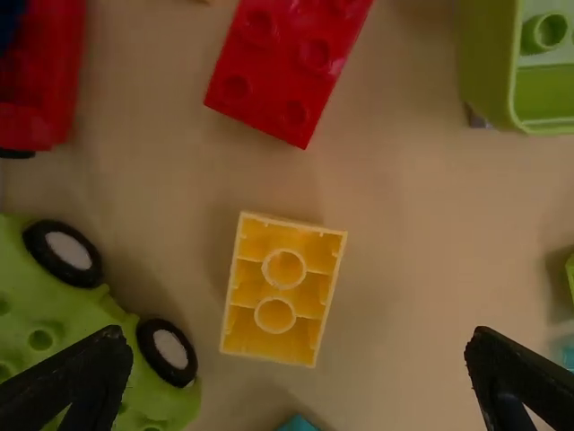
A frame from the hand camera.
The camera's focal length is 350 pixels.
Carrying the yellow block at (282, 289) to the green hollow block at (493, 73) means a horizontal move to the right in the frame.
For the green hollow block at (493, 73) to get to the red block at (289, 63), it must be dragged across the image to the left.
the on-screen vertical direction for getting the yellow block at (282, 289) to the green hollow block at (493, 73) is up
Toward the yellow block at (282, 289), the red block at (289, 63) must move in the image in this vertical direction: down.
